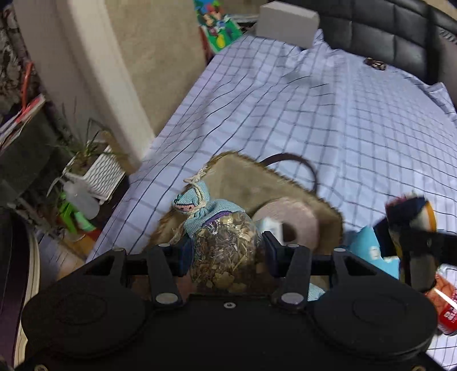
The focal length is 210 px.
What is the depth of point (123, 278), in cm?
7.0
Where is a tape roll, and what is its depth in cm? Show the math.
Position in the image: (291, 223)
Edge pixels: (284, 232), (303, 202)
Size in the image = sqrt((303 - 284)**2 + (232 - 202)**2) = 36 px
True size ~ 4.4 cm
Depth = focal length * true size / size in the image = 210 * 4.4 / 36 = 25.7 cm
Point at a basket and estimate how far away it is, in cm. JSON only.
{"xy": [320, 205], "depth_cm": 24.4}
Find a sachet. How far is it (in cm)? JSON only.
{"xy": [223, 245], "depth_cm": 11.8}
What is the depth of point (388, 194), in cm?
31.8
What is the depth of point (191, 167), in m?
0.327
